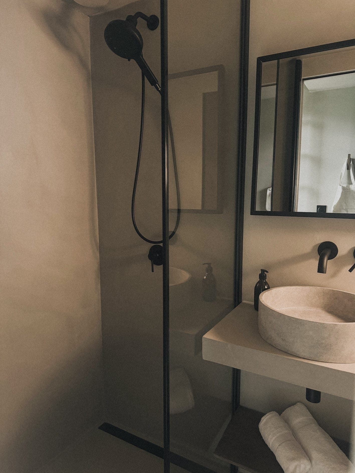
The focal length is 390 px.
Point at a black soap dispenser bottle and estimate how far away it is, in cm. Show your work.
Position in the image: (260, 287)
Edge pixels: (255, 309), (265, 269)
Size in pixels = √((265 - 255)² + (309 - 269)²) = 41 px
Physical size ≈ 16.8 cm
Depth = focal length · physical size / size in pixels = 390 · 16.8 / 41 = 159.8 cm
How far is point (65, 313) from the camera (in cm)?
193.0
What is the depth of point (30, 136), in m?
1.704
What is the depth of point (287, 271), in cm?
163.9
